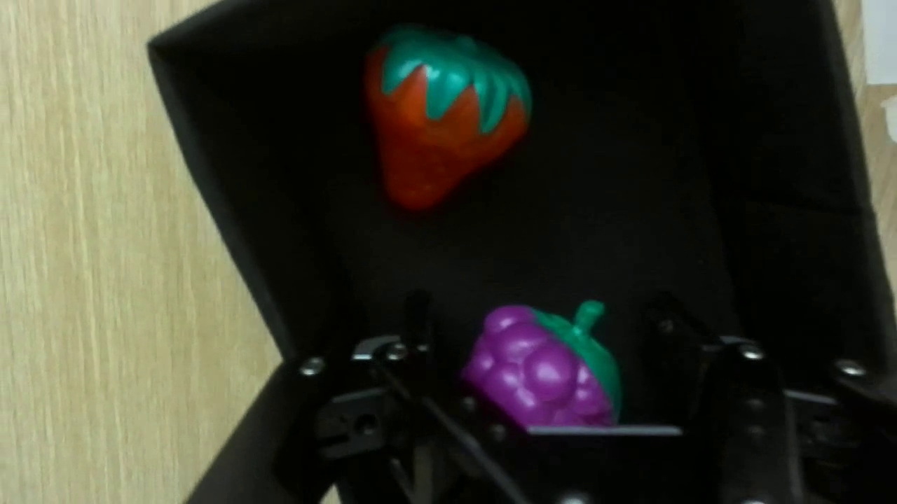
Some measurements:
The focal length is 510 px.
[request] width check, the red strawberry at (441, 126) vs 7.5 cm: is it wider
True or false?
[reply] False.
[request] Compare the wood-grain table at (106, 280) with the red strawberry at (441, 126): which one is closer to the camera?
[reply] I'd say the red strawberry.
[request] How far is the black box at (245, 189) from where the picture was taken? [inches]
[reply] The black box at (245, 189) sits about 4.9 in away.
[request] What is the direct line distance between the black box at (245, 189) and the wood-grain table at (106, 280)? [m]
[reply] 0.093 m
